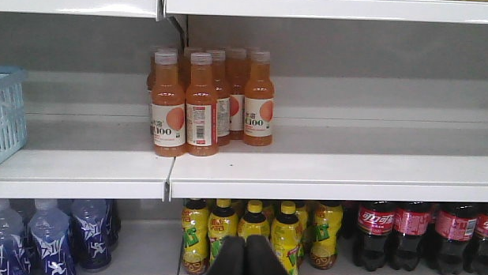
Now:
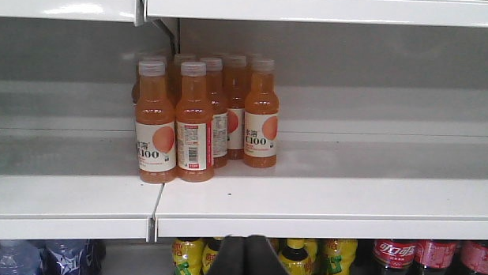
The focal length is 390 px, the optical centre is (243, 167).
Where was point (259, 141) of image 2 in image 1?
[257, 123]
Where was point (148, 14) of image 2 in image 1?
[166, 11]
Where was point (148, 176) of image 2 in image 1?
[162, 151]
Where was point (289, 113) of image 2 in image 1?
[284, 100]
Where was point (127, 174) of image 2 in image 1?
[144, 150]
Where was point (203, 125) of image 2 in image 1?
[209, 106]
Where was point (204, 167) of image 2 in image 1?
[209, 143]
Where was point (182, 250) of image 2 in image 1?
[190, 216]
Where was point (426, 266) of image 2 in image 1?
[404, 234]
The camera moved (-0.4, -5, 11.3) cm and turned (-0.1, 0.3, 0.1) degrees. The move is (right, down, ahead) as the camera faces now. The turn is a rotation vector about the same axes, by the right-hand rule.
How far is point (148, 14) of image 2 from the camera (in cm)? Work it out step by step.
In image 1: (166, 11)
Lens distortion: small
With the camera's turn undone = (166, 11) rotated by (0.1, -0.3, -0.1) degrees = (164, 10)
Shift in x = 164 - 148 = 16 px
Pixels from centre = 164 - 243 = -79 px
Depth = (focal length × move right - pixels from centre × move ahead) / shift = (390 × (-0.4) - (-79) × 11.3) / 16 = (-156 - (-892.7)) / 16 = 736.7 / 16 = 46.0 cm
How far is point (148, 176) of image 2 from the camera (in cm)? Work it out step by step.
In image 1: (162, 151)
Lens distortion: small
With the camera's turn undone = (162, 151) rotated by (0.1, -0.3, -0.1) degrees = (160, 150)
Shift in y = 150 - 176 = -26 px
Pixels from centre = 150 - 167 = -17 px
Depth = (focal length × move down - pixels from centre × move ahead) / shift = (390 × (-5) - (-17) × 11.3) / (-26) = (-1950 - (-192.1)) / (-26) = -1757.9 / (-26) = 67.6 cm
